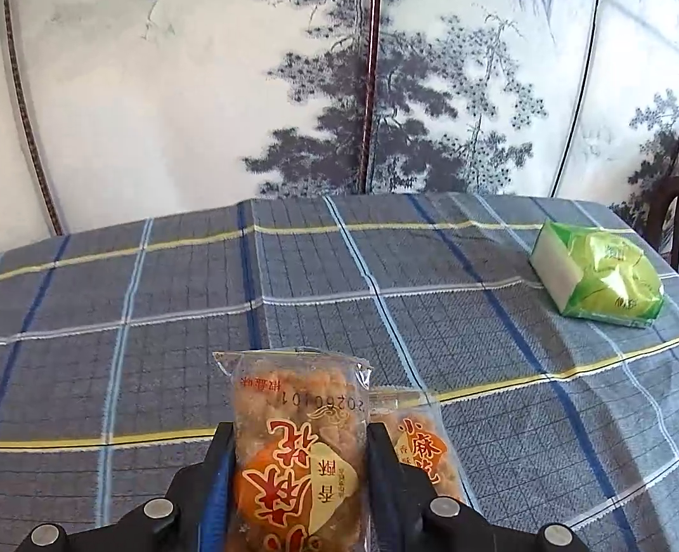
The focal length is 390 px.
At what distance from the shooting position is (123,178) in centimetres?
50.5

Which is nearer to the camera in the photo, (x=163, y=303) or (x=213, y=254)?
(x=163, y=303)

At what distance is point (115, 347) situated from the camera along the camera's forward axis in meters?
0.256

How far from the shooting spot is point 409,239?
0.401 metres

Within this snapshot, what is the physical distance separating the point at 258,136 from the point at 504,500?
521 millimetres

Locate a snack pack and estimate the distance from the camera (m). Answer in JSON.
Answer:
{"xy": [297, 475], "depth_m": 0.089}

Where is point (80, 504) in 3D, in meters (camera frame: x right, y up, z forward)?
(-0.148, -0.126, 0.158)

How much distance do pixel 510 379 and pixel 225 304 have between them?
0.227 metres

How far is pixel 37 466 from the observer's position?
16.9 centimetres

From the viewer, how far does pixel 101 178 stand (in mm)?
493

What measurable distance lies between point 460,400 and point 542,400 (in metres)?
0.066

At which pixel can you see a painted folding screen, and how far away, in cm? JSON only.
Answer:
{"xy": [179, 63], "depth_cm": 43.3}

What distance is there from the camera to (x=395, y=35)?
0.479 m

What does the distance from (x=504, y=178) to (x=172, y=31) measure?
0.632 meters

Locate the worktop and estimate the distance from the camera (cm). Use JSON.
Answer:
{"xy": [52, 348], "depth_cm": 24.8}

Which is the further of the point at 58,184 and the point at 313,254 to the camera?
the point at 58,184

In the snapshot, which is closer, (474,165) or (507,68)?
(507,68)

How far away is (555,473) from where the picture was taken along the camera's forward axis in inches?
7.93

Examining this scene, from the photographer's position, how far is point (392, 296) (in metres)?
0.323

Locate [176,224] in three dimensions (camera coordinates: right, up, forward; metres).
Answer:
(-0.175, 0.060, 0.396)
